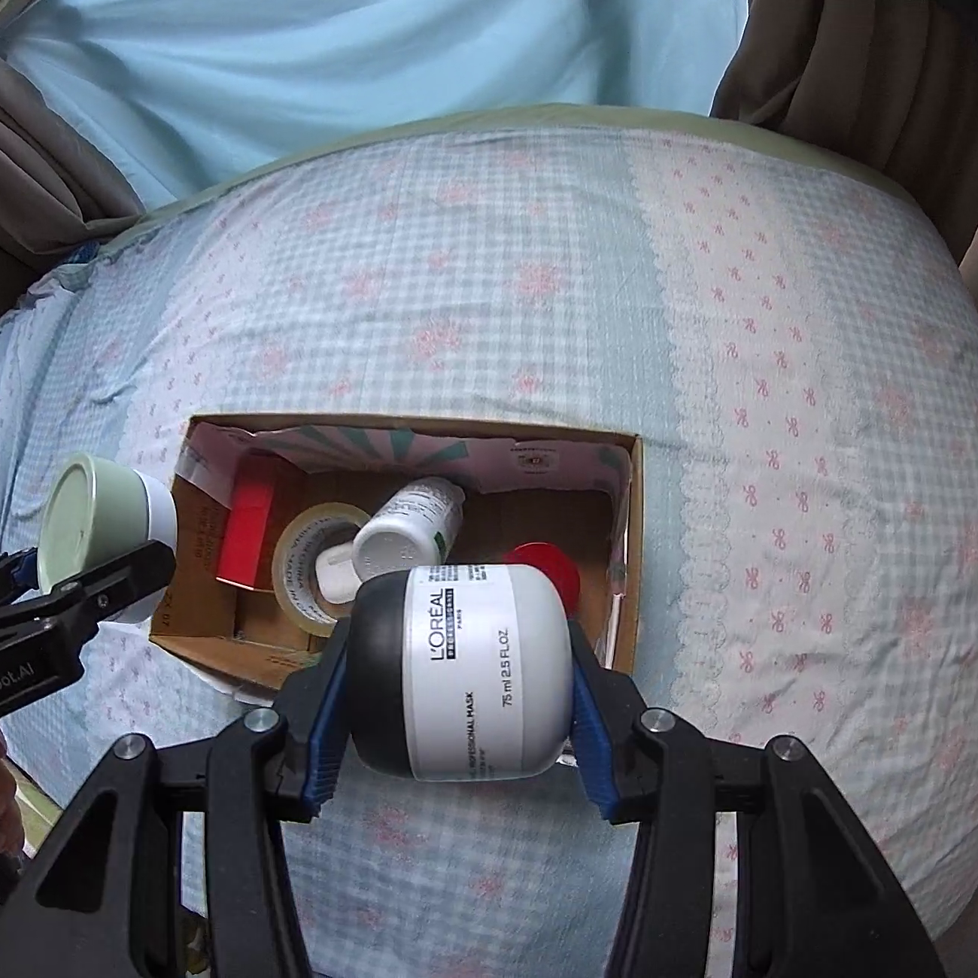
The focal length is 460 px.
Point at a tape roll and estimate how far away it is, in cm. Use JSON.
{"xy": [303, 565], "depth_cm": 33.3}
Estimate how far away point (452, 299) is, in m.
0.374
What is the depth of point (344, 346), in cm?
39.0
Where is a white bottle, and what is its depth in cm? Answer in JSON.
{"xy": [408, 526], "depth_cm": 23.3}
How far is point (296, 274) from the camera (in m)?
0.433
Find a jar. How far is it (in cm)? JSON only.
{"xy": [94, 518], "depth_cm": 13.7}
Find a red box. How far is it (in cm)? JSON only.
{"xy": [247, 533], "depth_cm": 32.5}
